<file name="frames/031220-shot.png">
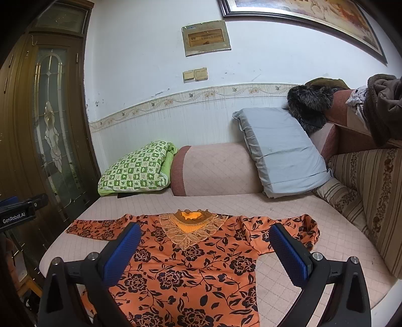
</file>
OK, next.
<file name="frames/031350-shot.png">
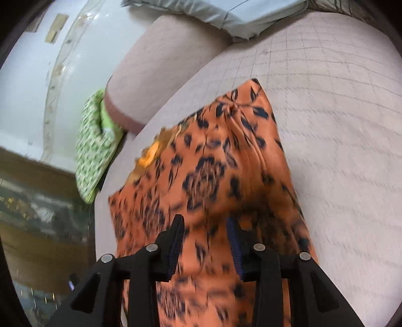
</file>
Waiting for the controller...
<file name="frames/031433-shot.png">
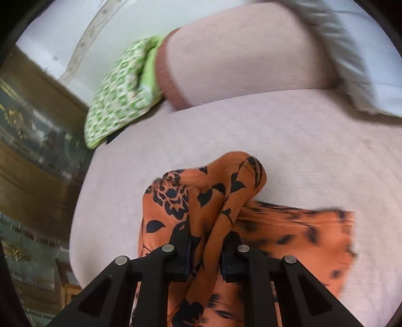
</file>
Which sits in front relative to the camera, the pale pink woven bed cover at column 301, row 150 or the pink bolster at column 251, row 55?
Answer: the pale pink woven bed cover
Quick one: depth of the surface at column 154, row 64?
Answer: 43.6cm
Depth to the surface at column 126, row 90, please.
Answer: 39.5cm
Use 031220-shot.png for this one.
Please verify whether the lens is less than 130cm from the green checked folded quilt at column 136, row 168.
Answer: yes
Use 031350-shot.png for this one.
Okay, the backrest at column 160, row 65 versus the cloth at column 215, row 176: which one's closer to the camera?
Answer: the cloth
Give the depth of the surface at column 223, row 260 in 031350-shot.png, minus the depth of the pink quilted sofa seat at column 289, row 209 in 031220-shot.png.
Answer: -41.9cm
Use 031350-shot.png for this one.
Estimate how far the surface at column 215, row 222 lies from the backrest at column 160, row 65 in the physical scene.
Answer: 44.7cm
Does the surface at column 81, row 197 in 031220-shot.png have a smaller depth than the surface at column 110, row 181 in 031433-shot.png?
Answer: no
